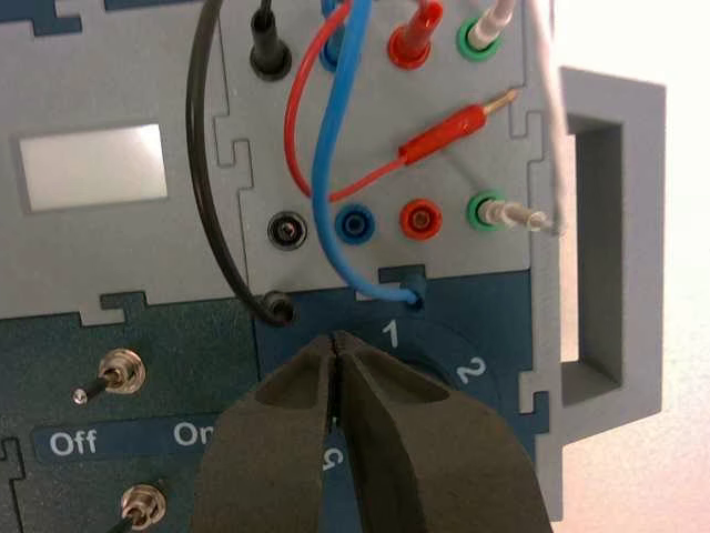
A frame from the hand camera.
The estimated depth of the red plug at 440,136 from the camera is 6.0 in.
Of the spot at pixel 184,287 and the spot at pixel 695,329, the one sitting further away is the spot at pixel 695,329.
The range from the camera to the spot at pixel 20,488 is 6.6 in.
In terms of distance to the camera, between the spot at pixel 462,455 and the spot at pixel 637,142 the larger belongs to the spot at pixel 637,142.
